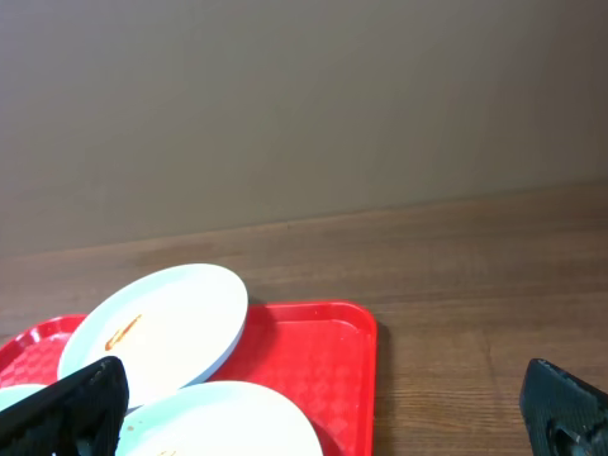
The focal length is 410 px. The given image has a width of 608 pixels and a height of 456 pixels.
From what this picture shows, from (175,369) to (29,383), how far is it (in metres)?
0.159

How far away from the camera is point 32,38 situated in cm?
56.3

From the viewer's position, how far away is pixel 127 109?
59.3cm

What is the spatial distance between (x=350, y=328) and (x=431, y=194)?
0.930 feet

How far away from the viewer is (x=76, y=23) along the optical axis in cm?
54.4

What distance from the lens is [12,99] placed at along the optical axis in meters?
0.612

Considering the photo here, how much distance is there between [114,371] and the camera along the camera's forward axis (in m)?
0.092

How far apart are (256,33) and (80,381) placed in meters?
0.514

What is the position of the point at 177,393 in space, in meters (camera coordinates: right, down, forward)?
(-0.097, 0.128, 0.324)

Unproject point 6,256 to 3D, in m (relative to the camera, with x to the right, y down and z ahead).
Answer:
(-0.534, 0.051, 0.762)

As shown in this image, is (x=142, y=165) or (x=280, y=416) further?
(x=142, y=165)

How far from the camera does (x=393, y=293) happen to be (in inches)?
16.44

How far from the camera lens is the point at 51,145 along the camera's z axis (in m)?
0.640

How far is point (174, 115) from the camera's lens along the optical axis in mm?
586

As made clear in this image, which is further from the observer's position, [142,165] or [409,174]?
[142,165]

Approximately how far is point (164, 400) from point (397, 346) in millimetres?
192

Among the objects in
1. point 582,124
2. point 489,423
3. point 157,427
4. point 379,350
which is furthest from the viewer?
point 582,124

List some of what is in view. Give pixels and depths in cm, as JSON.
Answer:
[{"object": "tray", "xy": [317, 342], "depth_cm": 37.3}, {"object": "back plate", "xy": [157, 331], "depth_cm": 42.7}]
